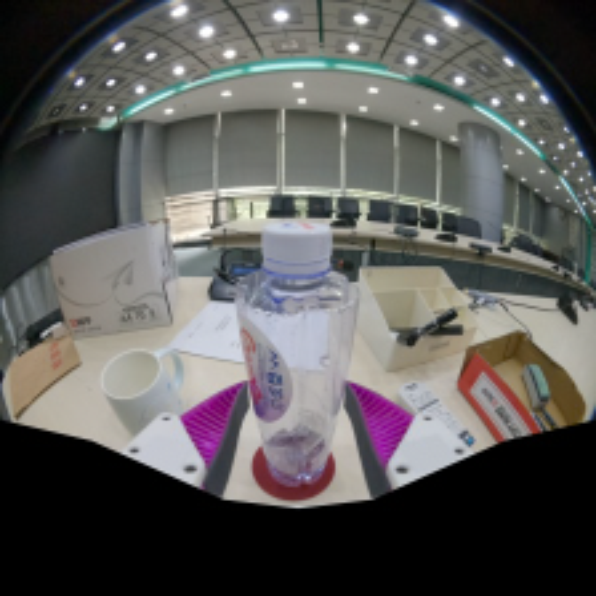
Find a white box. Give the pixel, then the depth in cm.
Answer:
(113, 278), 35.3 cm

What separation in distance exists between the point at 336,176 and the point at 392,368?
16.893ft

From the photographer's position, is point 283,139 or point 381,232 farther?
point 283,139

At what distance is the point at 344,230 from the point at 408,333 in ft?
4.812

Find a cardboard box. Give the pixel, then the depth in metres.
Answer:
[413, 312], 0.428 metres

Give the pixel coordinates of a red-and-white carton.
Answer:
[514,387]

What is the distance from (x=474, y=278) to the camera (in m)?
2.306

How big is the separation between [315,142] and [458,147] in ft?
13.588

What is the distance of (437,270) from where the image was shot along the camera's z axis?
0.464m

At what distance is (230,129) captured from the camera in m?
3.912

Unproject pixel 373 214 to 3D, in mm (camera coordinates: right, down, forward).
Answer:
(1570, -1744, 4524)

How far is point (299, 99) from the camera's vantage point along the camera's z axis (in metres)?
3.244

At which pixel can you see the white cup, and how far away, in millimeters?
[139,381], 222 millimeters

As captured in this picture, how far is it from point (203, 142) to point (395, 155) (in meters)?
4.417

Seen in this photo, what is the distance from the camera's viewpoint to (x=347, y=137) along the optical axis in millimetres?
4223

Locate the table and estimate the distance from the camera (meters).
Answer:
(240, 477), 0.184 meters

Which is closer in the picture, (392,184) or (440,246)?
(440,246)

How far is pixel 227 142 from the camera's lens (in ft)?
13.285

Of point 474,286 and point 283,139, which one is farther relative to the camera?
point 283,139

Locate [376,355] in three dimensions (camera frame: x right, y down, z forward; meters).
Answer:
(0.133, 0.101, 0.380)

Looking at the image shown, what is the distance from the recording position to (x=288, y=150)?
14.081 ft

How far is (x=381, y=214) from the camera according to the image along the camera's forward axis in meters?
4.531

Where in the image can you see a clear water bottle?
[294,333]
